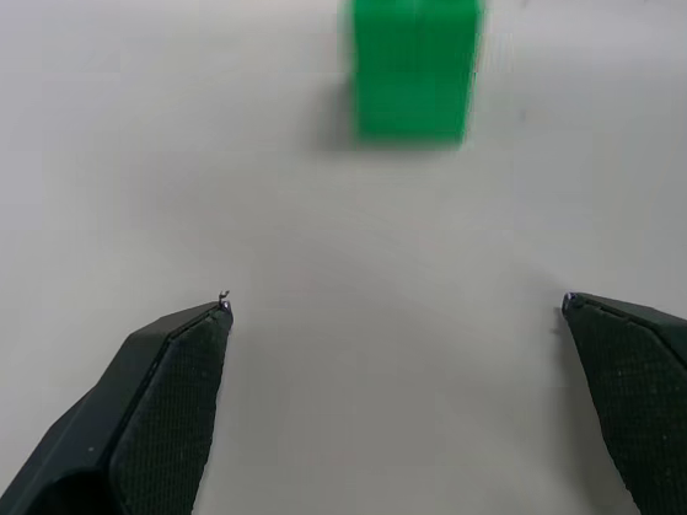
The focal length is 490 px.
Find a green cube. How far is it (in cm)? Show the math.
Position in the image: (414, 39)
Edge pixels: (354, 67), (475, 67)
Apparent size = 475 - 354 = 121 px
Real size ~ 3.0 cm
Depth = focal length * real size / apparent size = 490 * 3.0 / 121 = 12.1 cm
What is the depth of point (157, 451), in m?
0.07
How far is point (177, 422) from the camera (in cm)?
7.2
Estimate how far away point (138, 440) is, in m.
0.06
